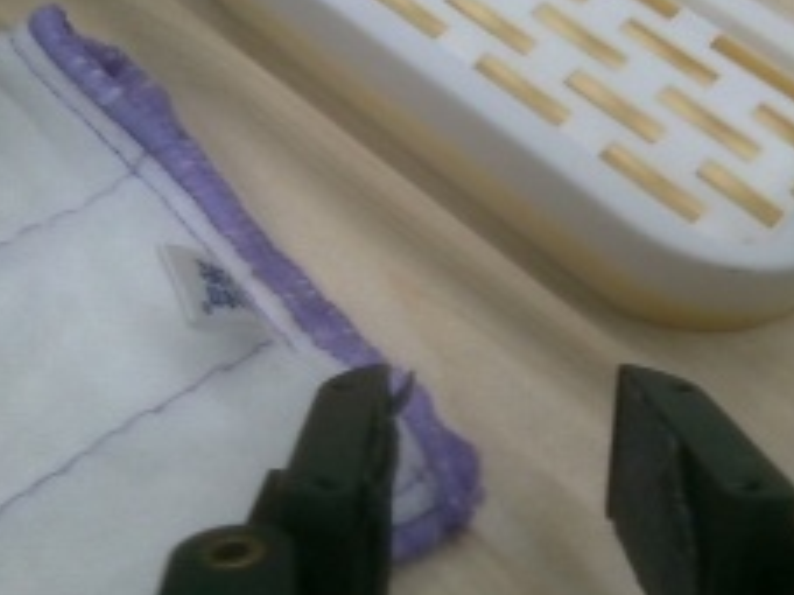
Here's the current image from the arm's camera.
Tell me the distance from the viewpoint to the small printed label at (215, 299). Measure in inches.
about 6 in

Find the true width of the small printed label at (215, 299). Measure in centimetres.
about 1 cm

